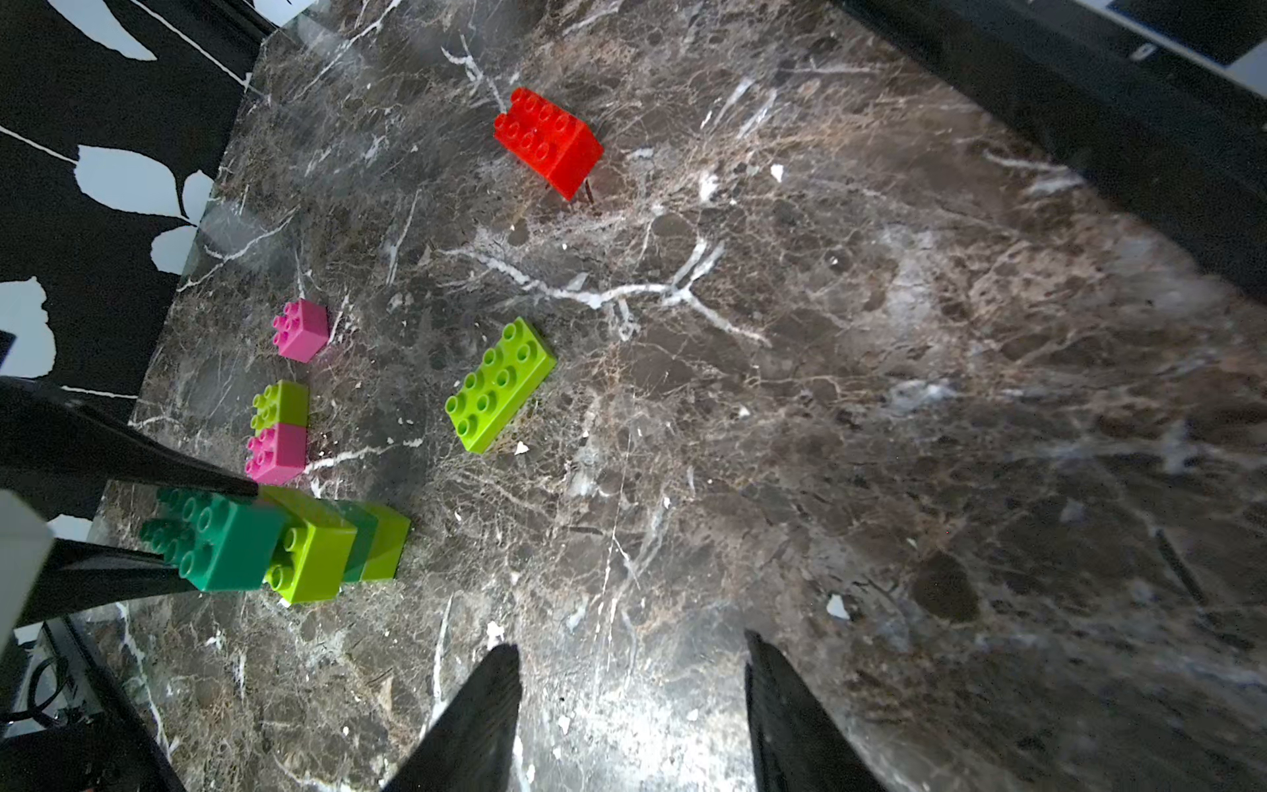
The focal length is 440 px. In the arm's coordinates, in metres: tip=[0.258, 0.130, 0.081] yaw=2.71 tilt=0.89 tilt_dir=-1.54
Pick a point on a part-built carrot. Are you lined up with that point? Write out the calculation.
Part-built carrot: at (321, 548)
Where the gripper would land if lowered straight down: (730, 622)
Gap right in the picture ≈ -0.167 m
Gap up in the picture ≈ 0.022 m
Picture right, in the arm's axes = (cos(yaw), sin(yaw)) = (cos(2.71), sin(2.71)) = (-0.908, 0.418)
Picture up, in the arm's axes = (-sin(yaw), cos(yaw)) = (-0.418, -0.908)
Move = gap right × picture right + gap up × picture up = -0.167 × (-0.908, 0.418) + 0.022 × (-0.418, -0.908) = (0.142, -0.090) m
New position = tip + move = (0.258, 0.130) + (0.142, -0.090) = (0.400, 0.040) m
Length of the move = √(0.142² + (-0.090)²) = 0.168 m
Lined up (within 0.02 m)? 0.168 ≥ 0.02, so no
